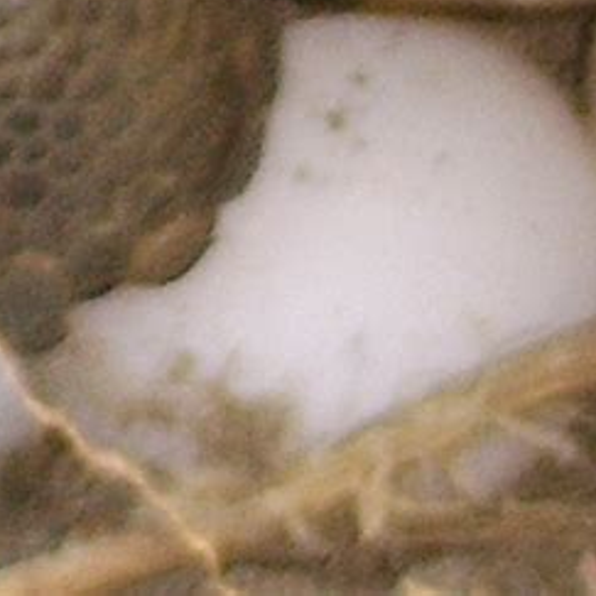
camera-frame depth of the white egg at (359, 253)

0.205 m

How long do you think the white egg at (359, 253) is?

0.042 m

